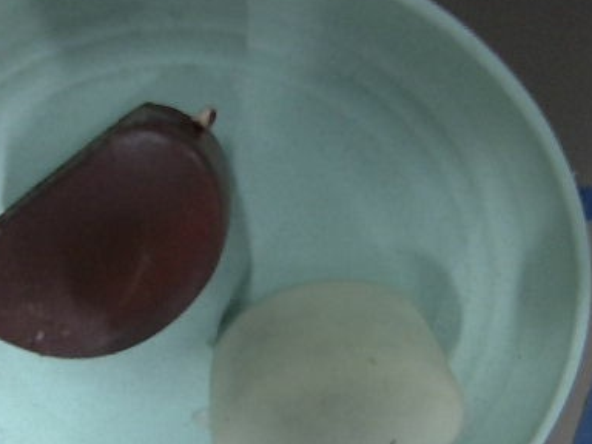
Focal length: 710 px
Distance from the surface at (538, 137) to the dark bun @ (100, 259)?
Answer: 3.8 inches
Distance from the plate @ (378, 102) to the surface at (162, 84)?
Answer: 2.0 inches
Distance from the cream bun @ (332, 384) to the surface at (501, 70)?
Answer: 3.0 inches
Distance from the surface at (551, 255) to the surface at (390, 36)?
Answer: 2.6 inches
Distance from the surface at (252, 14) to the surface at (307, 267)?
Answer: 2.7 inches
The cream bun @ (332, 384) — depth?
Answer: 6.4 inches
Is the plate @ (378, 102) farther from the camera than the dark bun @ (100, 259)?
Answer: yes
